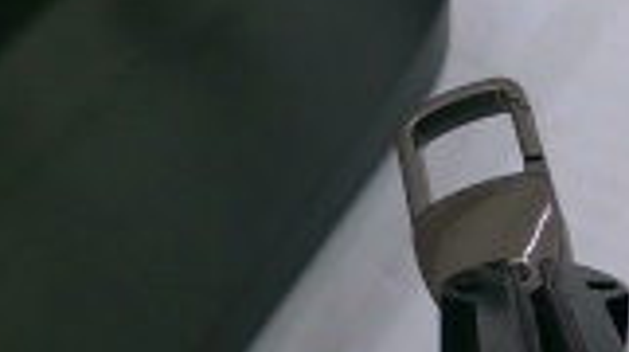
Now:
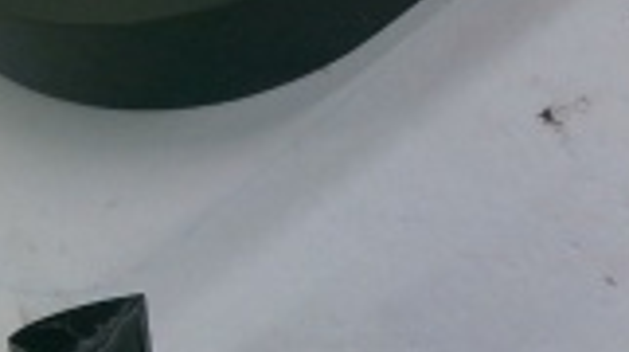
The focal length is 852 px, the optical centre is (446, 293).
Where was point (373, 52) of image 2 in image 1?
out of view
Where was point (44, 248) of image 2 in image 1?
out of view
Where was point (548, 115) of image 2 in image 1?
out of view
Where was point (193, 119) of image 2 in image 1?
out of view
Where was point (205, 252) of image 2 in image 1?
out of view
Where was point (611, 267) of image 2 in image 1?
out of view
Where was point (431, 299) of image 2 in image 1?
out of view
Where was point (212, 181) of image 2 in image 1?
out of view
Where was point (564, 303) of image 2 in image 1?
out of view
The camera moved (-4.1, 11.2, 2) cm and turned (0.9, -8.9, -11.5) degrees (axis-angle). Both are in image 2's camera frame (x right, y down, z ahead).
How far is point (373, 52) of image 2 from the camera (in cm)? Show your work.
In image 1: out of view, so can't triangulate
Depth by eye ≈ 21.1 cm
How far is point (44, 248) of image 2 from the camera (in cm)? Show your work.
In image 1: out of view, so can't triangulate
Depth by eye ≈ 19.1 cm
